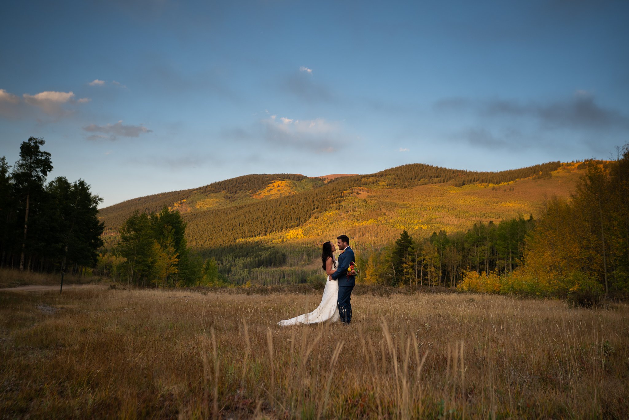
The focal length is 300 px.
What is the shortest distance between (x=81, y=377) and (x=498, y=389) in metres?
4.67

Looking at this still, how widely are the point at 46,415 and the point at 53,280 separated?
35901 mm

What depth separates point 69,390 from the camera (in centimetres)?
291

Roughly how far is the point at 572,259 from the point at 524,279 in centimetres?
422

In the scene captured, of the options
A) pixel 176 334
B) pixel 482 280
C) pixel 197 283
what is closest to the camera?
pixel 176 334

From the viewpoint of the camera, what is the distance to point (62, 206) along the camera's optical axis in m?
35.0

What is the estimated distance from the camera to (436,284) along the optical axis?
6731 centimetres

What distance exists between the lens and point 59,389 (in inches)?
123

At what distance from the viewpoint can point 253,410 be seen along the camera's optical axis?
9.30ft

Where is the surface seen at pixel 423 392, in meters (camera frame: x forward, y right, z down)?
(3.20, 1.14, 1.92)

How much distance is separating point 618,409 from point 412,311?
25.6ft

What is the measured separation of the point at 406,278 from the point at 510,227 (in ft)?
84.4

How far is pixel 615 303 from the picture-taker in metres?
13.6

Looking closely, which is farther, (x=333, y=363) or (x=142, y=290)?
(x=142, y=290)

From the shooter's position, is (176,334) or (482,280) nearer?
(176,334)

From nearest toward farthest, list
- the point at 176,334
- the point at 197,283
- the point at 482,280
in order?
the point at 176,334 → the point at 482,280 → the point at 197,283

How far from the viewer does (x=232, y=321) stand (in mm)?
8328

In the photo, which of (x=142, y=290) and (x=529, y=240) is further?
(x=529, y=240)

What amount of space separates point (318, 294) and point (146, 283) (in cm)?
2869

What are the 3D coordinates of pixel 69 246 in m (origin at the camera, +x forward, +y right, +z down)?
(18.84, -15.21, 2.28)

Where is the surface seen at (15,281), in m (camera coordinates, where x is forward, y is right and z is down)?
(24.38, -23.99, 5.71)

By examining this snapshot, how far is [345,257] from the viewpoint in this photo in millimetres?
7941

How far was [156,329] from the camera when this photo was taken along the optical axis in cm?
719
